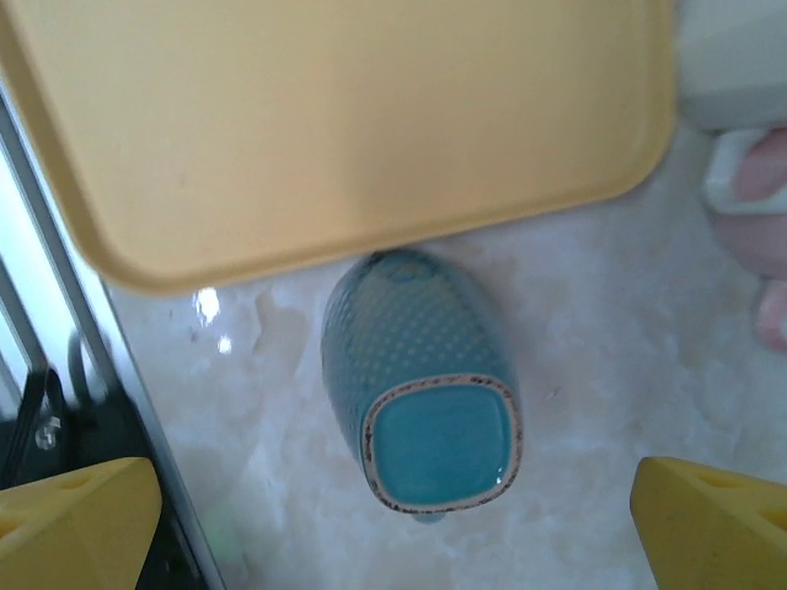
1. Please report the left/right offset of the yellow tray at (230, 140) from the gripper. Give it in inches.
left 2.8
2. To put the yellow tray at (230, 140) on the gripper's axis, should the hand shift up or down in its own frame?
up
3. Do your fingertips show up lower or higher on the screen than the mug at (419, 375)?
lower
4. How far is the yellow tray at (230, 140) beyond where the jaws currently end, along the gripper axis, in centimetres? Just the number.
14.9
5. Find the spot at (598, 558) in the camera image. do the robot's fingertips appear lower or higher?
higher
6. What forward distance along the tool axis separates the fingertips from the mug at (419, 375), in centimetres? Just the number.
5.0
